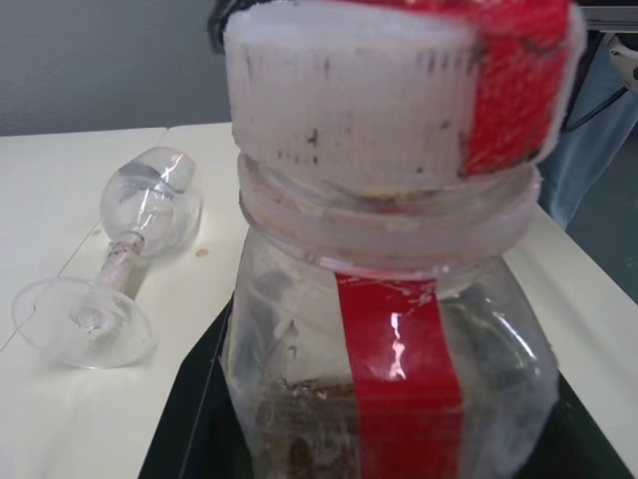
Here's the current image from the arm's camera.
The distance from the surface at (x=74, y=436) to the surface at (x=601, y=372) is 0.281 m.
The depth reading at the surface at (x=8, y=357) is 0.234 m.
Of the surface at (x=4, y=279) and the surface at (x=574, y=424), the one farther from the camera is the surface at (x=4, y=279).
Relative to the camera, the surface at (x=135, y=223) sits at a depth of 0.291 m.
